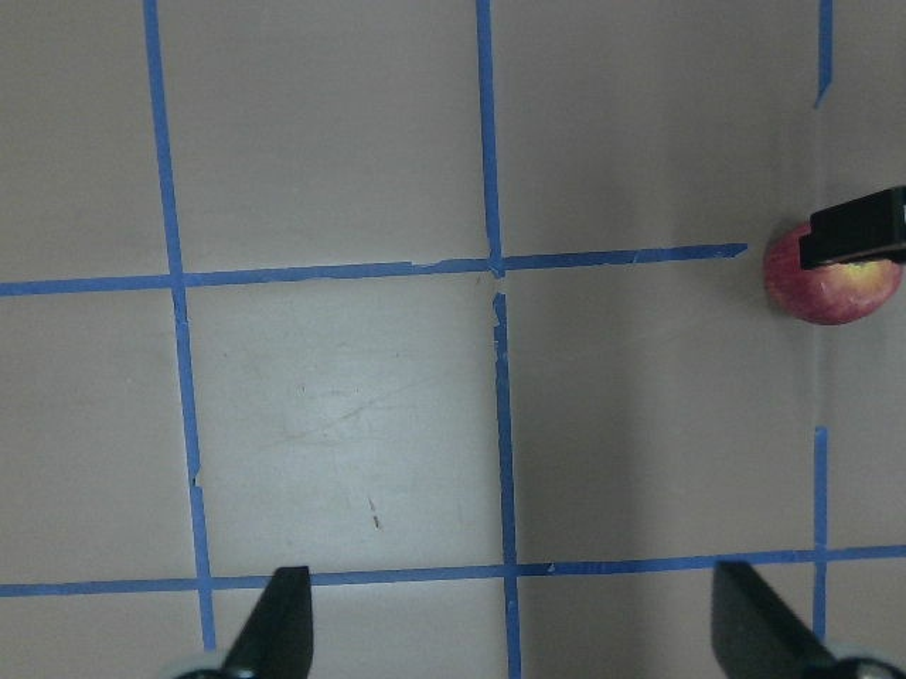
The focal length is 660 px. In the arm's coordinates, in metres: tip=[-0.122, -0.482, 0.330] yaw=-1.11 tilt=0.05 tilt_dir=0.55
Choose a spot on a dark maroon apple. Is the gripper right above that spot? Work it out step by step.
Dark maroon apple: at (838, 293)
Spot straight below the gripper: (479, 390)
Error right in the image ~ 0.232 m
Error up in the image ~ 0.068 m
Image right, in the arm's axes = (cos(yaw), sin(yaw)) = (cos(-1.11), sin(-1.11)) = (0.445, -0.896)
Image up, in the arm's axes = (-sin(yaw), cos(yaw)) = (0.896, 0.445)
Move = error right * image right + error up * image up = 0.232 * (0.445, -0.896) + 0.068 * (0.896, 0.445) = (0.164, -0.178) m
Target = tip + move = (-0.122, -0.482) + (0.164, -0.178) = (0.042, -0.660) m
Distance to move = sqrt(0.164**2 + (-0.178)**2) = 0.242 m
Lined up (within 0.02 m)? 0.242 >= 0.02, so no
